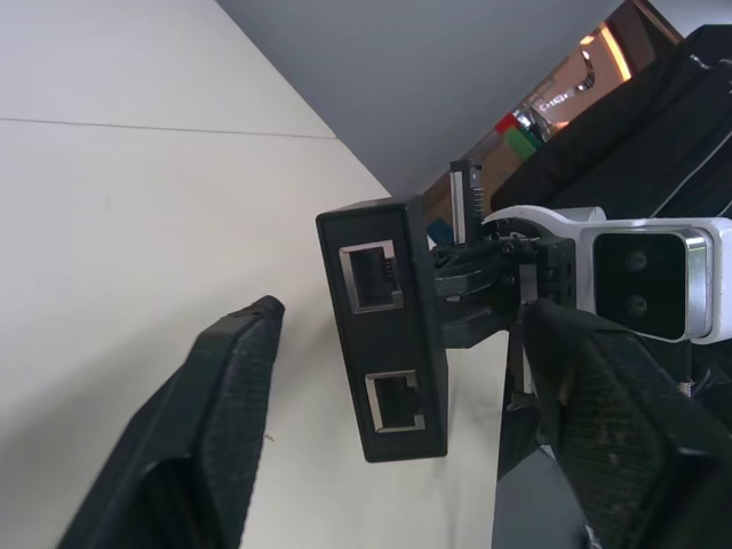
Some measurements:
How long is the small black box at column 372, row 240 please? 6.8 cm
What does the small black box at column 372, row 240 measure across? 2.4 cm
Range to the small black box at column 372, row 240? 10.7 cm
